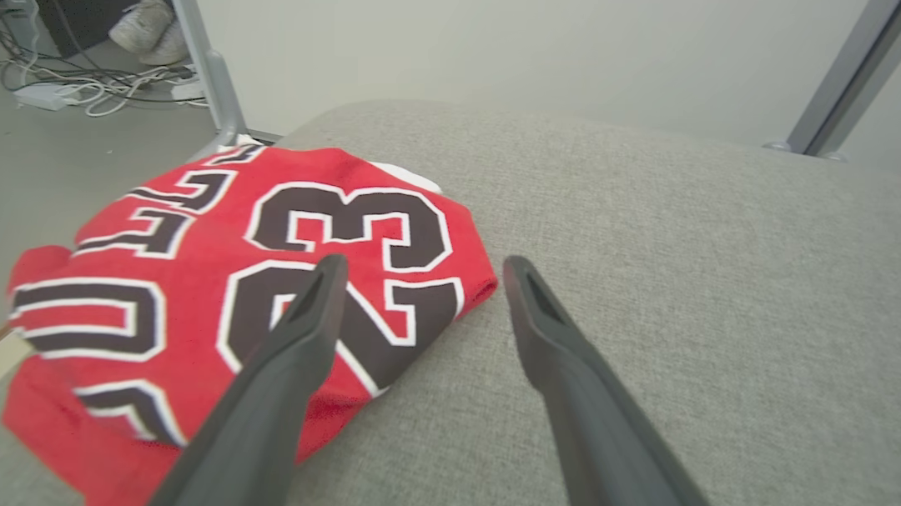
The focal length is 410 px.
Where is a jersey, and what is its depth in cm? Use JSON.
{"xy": [154, 283], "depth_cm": 12.7}
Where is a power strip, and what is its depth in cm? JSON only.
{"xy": [71, 88], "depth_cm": 115.1}
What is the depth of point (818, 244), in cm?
20.4
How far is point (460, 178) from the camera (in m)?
0.254
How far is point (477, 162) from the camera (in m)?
0.270
